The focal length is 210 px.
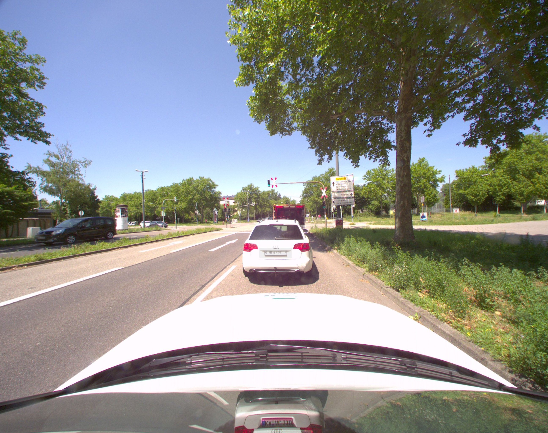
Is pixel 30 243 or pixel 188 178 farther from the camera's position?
pixel 188 178

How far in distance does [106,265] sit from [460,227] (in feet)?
77.1

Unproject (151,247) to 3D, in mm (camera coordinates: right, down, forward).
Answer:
(-6716, 1697, 10872)

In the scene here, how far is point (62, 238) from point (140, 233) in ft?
28.2

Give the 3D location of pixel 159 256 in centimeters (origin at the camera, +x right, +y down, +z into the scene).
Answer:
(-474, 164, 824)

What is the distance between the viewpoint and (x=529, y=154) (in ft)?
135

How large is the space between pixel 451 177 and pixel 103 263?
2601 inches

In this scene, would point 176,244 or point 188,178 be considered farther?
point 188,178

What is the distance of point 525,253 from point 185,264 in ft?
31.8

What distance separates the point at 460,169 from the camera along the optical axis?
48.5m

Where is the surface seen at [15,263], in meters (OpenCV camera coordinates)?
(-8.92, 1.61, 6.97)

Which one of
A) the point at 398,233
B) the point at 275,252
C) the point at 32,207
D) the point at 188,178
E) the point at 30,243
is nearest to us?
the point at 275,252

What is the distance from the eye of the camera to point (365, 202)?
6112 cm

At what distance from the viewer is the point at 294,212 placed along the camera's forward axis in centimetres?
1580

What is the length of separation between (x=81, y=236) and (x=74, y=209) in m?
26.7

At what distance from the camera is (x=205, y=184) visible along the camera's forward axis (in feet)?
226

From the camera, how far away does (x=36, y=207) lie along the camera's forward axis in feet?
77.1

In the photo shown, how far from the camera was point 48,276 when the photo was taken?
220 inches

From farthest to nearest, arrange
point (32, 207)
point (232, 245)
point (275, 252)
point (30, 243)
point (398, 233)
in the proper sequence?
point (32, 207), point (30, 243), point (232, 245), point (398, 233), point (275, 252)

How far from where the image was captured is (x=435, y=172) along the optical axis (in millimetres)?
45585

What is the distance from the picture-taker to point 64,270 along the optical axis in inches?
248

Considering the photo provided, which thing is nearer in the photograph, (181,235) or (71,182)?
(181,235)

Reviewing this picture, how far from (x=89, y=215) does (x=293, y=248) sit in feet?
149
